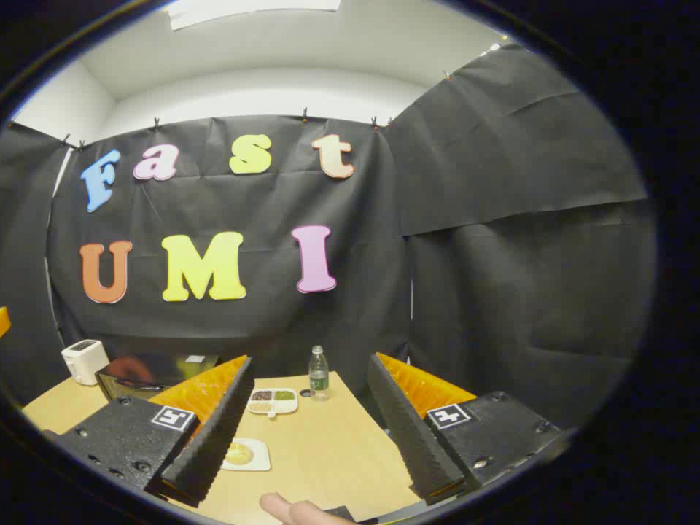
Locate the divided dish and estimate the distance from the camera (millimetres).
(x=273, y=401), 618 millimetres
